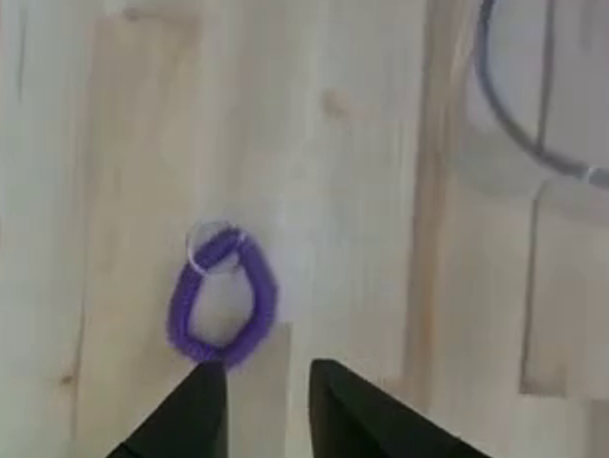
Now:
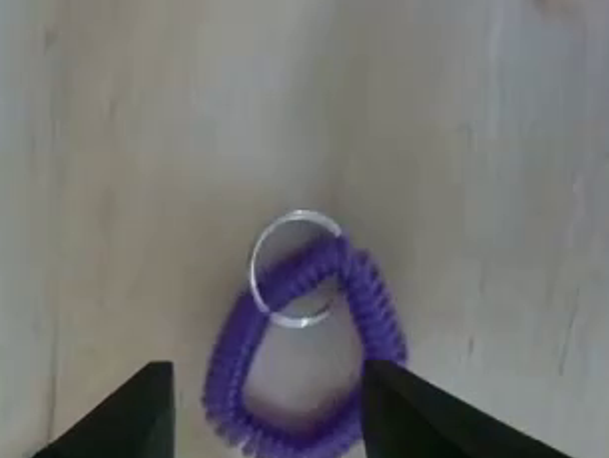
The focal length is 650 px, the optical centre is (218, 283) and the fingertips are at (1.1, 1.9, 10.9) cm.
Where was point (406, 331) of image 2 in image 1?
[277, 281]
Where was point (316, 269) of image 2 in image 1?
[224, 245]
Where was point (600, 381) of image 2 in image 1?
[388, 309]
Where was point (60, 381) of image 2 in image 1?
[86, 330]
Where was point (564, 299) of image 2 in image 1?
[361, 263]
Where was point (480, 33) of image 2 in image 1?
[300, 125]
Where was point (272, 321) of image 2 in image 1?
[202, 276]
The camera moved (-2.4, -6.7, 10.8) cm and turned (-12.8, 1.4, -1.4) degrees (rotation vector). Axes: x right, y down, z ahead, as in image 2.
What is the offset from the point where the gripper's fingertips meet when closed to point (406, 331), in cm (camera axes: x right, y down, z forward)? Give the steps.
Match in image 1: (277, 281)
Lens distortion: small
Without the rotation = (277, 281) rotated by (12.8, -1.4, 1.4) degrees = (264, 135)
Shift in y = 135 - 331 = -196 px
Pixels from centre = 135 - 283 = -148 px
Depth = (focal length × move down - pixels from centre × move ahead) / shift = (650 × (-6.7) - (-148) × 10.8) / (-196) = (-4355 - (-1598.4)) / (-196) = -2756.6 / (-196) = 14.1 cm
Right of the camera = (x - centre x) × depth / focal length = (406 - 218) × 14.1 / 650 = 4.1 cm
Down from the camera = (y - centre y) × depth / focal length = (331 - 283) × 14.1 / 650 = 1.0 cm
Offset = (right, down, depth) - fingertips = (4.1, 1.0, 14.1) - (1.1, 1.9, 10.9) = (3.0, -0.9, 3.2) cm
Is that point where the fingertips would close? no
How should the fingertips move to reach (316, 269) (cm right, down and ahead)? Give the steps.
Match in image 1: (224, 245)
Lens distortion: small
Without the rotation = (224, 245) rotated by (12.8, -1.4, 1.4) degrees = (211, 95)
Shift in y = 95 - 269 = -174 px
Pixels from centre = 95 - 283 = -188 px
Depth = (focal length × move down - pixels from centre × move ahead) / shift = (650 × (-6.7) - (-188) × 10.8) / (-174) = (-4355 - (-2030.4)) / (-174) = -2324.6 / (-174) = 13.4 cm
Right of the camera = (x - centre x) × depth / focal length = (316 - 218) × 13.4 / 650 = 2.0 cm
Down from the camera = (y - centre y) × depth / focal length = (269 - 283) × 13.4 / 650 = -0.3 cm
Offset = (right, down, depth) - fingertips = (2.0, -0.3, 13.4) - (1.1, 1.9, 10.9) = (0.9, -2.2, 2.5) cm
Is that point where the fingertips would close? no
